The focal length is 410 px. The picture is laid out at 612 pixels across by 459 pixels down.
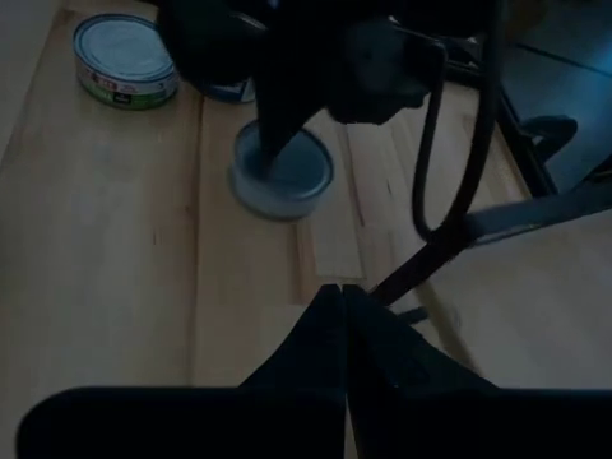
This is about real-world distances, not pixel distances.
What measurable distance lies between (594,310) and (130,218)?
0.448m

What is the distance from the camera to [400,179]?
1.396 feet

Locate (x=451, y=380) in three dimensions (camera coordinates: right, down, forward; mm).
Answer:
(21, 22, 59)

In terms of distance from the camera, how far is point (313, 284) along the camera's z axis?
323 mm

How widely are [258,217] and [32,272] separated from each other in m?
0.162

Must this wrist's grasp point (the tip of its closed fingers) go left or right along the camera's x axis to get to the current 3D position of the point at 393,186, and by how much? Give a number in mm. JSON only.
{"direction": "right", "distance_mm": 79}

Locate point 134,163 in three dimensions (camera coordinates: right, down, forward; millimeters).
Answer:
(-137, -52, 325)

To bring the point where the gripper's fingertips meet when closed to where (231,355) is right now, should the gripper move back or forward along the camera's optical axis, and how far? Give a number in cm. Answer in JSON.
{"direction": "forward", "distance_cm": 16.4}

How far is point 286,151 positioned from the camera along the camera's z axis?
34.2 cm

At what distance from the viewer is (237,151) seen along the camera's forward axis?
1.063ft

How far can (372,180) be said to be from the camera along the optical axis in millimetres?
410

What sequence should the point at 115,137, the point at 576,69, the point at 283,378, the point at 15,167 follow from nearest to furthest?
the point at 283,378 → the point at 15,167 → the point at 115,137 → the point at 576,69

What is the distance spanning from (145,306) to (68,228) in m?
0.078

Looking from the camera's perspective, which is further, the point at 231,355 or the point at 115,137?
the point at 115,137

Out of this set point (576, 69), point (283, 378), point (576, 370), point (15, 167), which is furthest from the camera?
point (576, 69)

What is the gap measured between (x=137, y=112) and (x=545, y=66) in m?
3.014

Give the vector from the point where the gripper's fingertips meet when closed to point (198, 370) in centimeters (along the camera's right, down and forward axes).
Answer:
(-7.8, 7.0, 15.1)

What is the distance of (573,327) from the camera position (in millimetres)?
397

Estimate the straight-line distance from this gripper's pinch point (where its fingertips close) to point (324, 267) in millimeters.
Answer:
227

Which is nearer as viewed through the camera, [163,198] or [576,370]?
[163,198]

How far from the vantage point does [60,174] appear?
299 millimetres

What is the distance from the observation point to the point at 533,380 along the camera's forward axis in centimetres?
34.7

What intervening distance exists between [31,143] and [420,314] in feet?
1.090

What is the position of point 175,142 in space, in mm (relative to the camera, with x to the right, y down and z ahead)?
(-112, -75, 350)

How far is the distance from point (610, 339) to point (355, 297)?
430 millimetres

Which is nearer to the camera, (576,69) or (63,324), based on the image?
(63,324)

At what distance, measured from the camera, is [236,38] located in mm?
239
